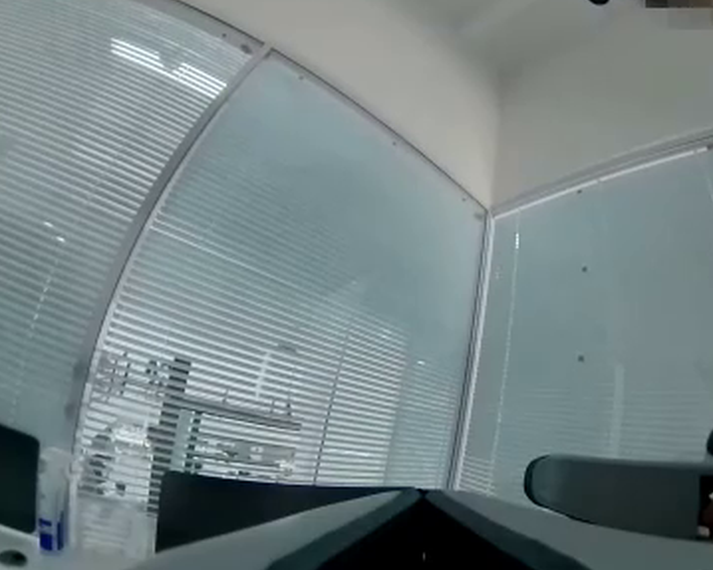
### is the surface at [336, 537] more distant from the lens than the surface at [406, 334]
no

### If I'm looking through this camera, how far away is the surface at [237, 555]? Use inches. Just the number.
2

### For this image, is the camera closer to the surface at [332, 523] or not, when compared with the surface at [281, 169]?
yes

